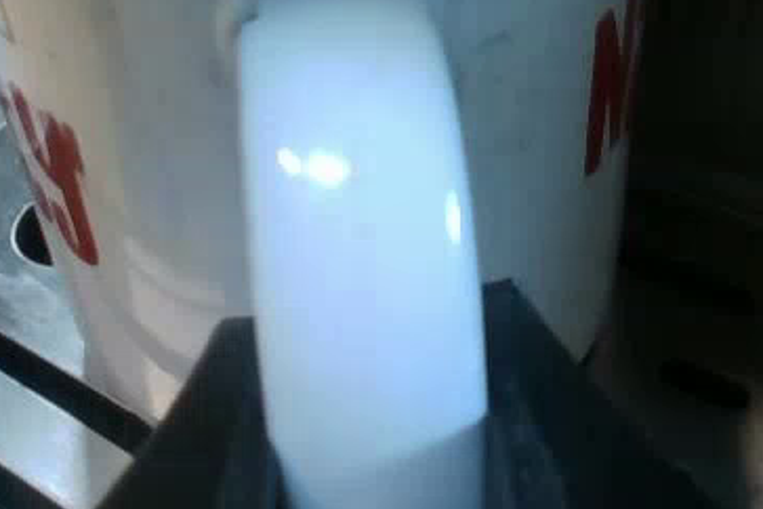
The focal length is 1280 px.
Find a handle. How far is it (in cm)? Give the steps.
Location: (364, 257)
Edges: (252, 294), (476, 273)
Size in pixels = √((476 − 252)² + (294 − 273)²) = 225 px
Actual size ≈ 1.6 cm
Distance from the camera = focal length × actual size / size in pixels = 1280 × 1.6 / 225 = 9.1 cm
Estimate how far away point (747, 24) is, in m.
0.17
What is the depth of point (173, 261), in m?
0.14
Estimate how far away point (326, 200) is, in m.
0.09
